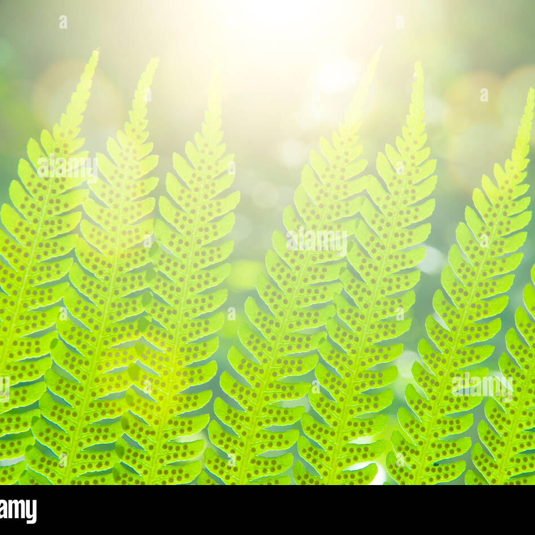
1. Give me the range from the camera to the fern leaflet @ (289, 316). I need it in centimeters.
14.4
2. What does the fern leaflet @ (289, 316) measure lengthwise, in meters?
0.100
